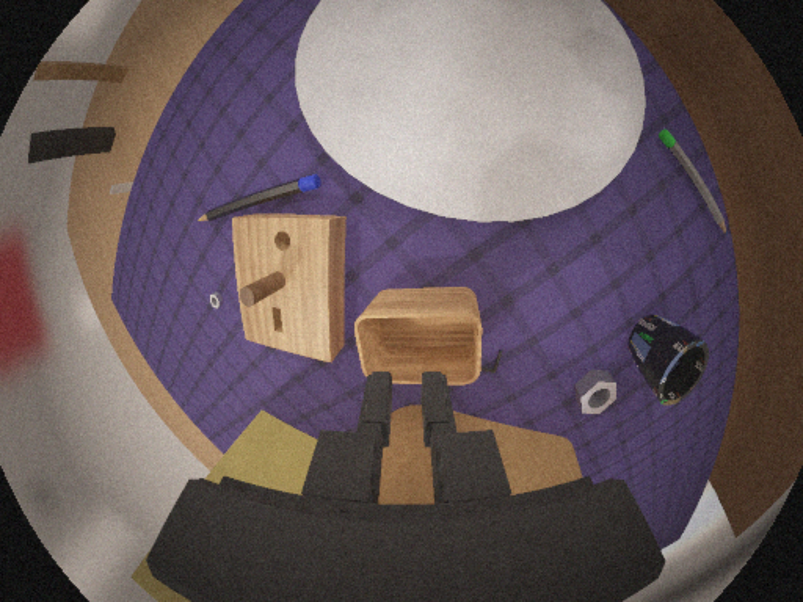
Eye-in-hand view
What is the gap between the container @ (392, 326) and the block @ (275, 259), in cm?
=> ~2.3cm
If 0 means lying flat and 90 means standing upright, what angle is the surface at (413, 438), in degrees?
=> ~90°
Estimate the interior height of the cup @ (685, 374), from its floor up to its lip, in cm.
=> ~4.9cm
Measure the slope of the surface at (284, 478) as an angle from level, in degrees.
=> ~90°
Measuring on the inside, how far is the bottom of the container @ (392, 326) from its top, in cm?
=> ~4.0cm
